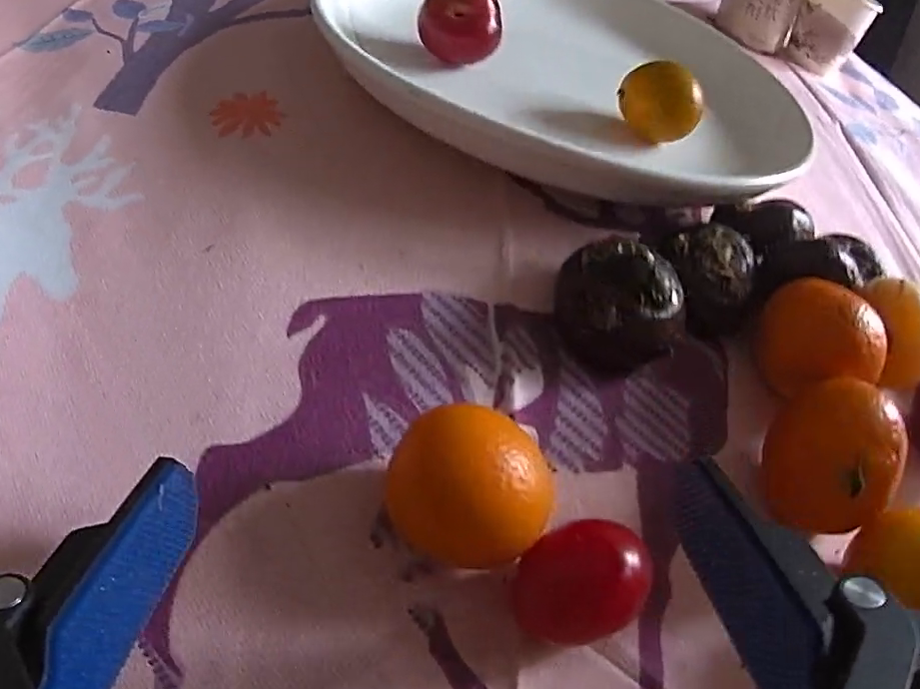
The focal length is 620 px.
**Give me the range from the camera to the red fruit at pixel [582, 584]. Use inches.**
4.4in

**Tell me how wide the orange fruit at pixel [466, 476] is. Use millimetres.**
35mm

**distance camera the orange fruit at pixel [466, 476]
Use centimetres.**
11.6cm

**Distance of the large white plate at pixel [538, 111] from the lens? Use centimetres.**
26.4cm

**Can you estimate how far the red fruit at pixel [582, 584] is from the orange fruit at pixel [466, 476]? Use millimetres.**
33mm

